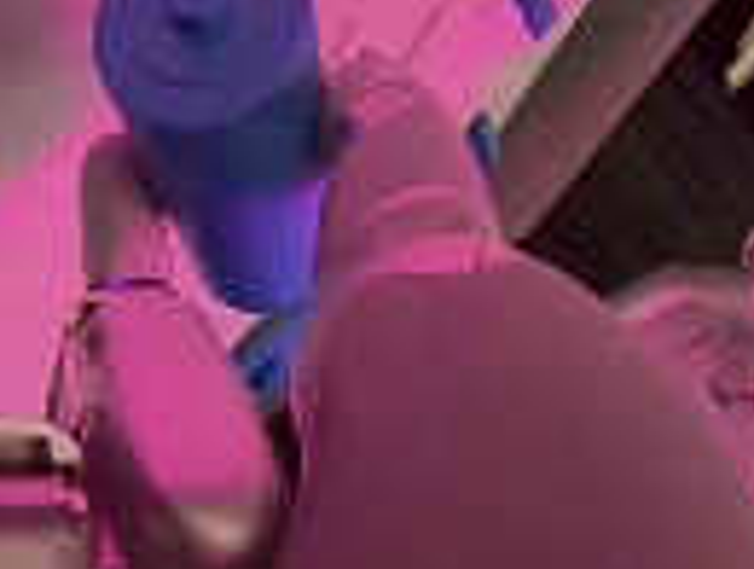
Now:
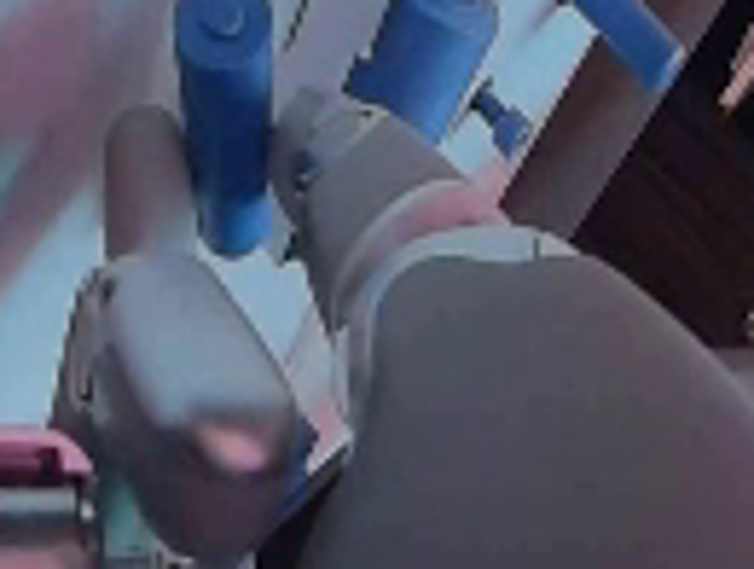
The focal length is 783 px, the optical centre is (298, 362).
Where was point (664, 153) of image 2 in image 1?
[667, 127]
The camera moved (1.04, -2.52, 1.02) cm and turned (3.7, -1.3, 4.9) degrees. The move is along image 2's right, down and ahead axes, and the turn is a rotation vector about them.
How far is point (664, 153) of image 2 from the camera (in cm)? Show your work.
Same point in image 1: (667, 127)
Lens distortion: too large to triangulate
Estimated depth ≈ 193.3 cm
